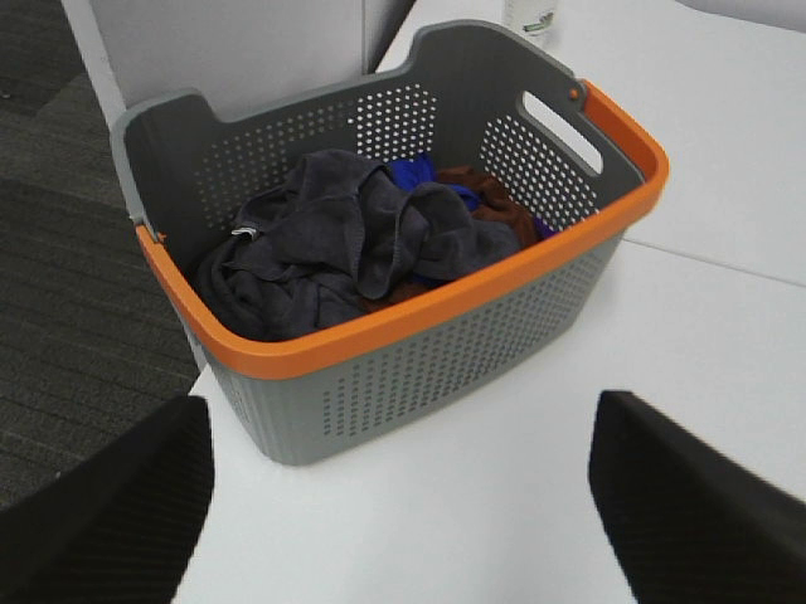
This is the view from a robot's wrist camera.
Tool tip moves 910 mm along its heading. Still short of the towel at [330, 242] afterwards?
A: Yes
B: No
B

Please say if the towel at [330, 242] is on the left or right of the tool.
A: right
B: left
B

